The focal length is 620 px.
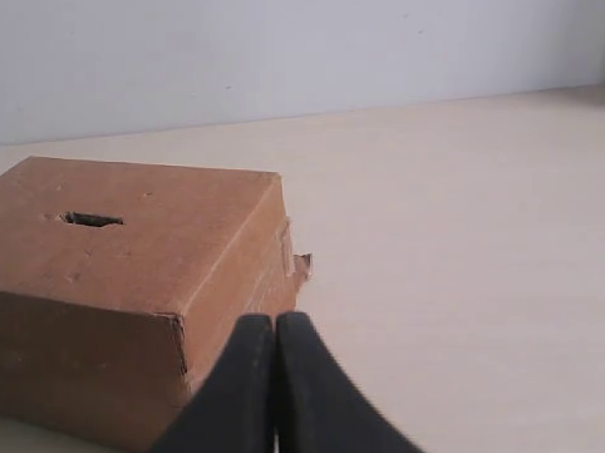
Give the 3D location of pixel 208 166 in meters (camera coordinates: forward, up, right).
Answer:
(0.626, 0.062, -0.096)

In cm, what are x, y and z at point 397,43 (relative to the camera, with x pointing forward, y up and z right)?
(65.2, 19.4, 10.0)

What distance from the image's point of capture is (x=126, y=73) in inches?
26.95

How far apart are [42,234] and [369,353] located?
0.21 m

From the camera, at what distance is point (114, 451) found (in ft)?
1.16

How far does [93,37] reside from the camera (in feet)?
2.17

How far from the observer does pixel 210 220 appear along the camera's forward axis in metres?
0.34

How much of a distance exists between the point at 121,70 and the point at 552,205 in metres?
0.47

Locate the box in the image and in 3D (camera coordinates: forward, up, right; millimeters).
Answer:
[79, 289], at (300, -31, -109)

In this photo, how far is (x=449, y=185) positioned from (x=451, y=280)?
0.419 feet

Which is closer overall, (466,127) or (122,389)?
(122,389)

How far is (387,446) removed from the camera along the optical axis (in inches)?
2.98

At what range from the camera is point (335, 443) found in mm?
76

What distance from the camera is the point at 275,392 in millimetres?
103

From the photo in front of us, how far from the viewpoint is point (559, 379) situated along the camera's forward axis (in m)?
0.36

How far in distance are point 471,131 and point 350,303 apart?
0.28 meters

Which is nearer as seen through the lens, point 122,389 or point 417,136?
point 122,389

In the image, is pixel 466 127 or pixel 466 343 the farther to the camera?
pixel 466 127
